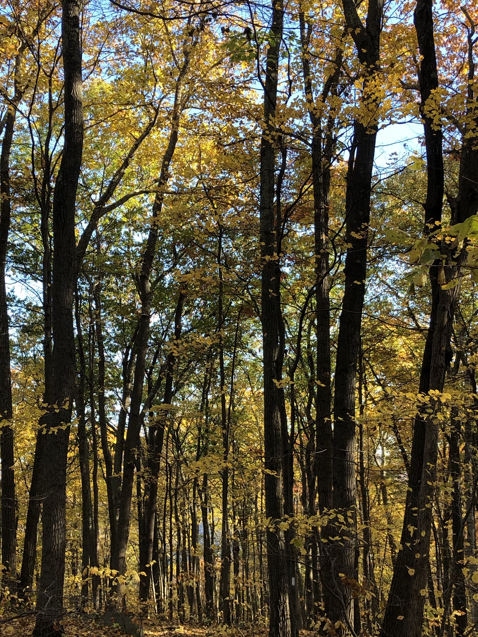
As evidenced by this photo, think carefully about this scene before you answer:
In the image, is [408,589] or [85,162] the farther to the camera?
[85,162]

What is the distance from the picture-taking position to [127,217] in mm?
14670

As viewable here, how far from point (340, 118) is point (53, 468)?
643cm

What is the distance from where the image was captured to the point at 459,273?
456 cm

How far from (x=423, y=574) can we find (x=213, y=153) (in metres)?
9.71

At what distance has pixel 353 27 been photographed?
8349mm

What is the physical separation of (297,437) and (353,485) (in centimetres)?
948

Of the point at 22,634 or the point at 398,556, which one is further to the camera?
the point at 22,634

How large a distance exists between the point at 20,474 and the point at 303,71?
843 inches

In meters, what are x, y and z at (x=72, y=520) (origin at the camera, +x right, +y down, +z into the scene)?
(-7.47, 9.04, 26.61)

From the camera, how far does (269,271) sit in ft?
33.5

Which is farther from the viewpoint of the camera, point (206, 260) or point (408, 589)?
point (206, 260)

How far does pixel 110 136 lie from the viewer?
44.0 feet

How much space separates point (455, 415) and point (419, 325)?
766cm

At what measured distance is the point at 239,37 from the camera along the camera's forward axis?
5.58 metres

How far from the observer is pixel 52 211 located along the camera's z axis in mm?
10328

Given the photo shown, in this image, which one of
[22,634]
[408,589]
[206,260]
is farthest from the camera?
[206,260]

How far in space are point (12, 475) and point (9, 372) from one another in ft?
7.45

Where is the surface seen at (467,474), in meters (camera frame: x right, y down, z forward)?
(3.72, 2.57, 10.13)

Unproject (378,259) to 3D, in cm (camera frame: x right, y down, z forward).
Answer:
(242, -100, 1111)

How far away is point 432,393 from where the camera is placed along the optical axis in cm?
584

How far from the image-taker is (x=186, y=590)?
26.3 metres

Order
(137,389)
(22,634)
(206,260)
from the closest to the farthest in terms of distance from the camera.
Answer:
(22,634), (137,389), (206,260)
